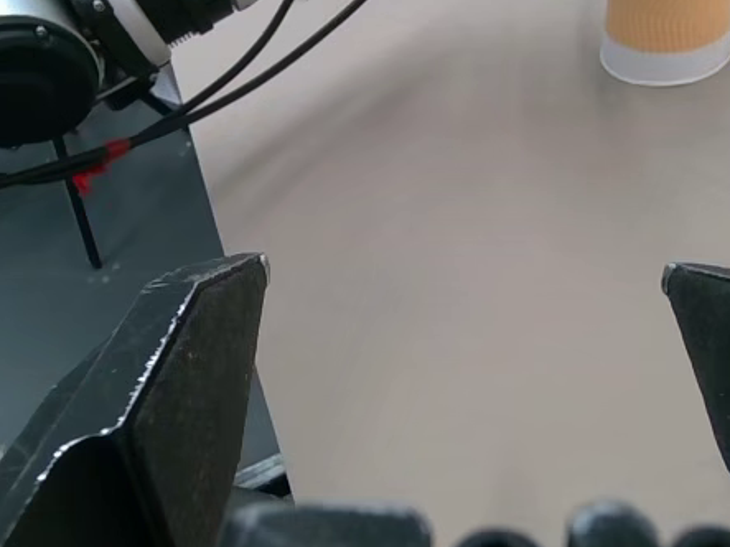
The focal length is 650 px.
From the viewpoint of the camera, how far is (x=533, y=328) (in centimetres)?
25.4

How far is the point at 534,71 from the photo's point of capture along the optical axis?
365 millimetres

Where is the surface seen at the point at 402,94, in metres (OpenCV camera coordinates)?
(0.023, -0.106, 0.381)

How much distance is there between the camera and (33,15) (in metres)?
0.270

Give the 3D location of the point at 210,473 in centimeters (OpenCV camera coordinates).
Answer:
(-1.7, 2.2, 7.4)

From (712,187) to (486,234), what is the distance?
0.102 m

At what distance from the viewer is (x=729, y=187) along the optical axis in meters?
0.274

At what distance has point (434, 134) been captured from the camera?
352 millimetres

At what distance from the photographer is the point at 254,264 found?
10.1 cm

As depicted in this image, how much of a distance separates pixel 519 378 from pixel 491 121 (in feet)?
0.526

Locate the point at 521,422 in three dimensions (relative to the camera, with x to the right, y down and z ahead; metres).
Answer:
(0.056, 0.053, 0.232)

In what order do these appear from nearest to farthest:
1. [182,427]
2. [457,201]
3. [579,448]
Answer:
[182,427]
[579,448]
[457,201]

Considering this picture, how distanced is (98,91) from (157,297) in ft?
0.826

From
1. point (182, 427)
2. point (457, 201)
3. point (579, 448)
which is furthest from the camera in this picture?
point (457, 201)

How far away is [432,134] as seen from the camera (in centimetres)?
35.2

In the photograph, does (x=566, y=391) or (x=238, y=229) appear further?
(x=238, y=229)

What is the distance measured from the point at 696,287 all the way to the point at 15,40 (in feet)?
0.894

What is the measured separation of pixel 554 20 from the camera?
1.284ft

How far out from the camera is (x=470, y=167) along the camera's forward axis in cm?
32.7

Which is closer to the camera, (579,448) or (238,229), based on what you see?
(579,448)

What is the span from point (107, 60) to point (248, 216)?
0.099 metres

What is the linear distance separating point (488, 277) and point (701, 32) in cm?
17.0

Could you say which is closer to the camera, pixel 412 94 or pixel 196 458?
pixel 196 458
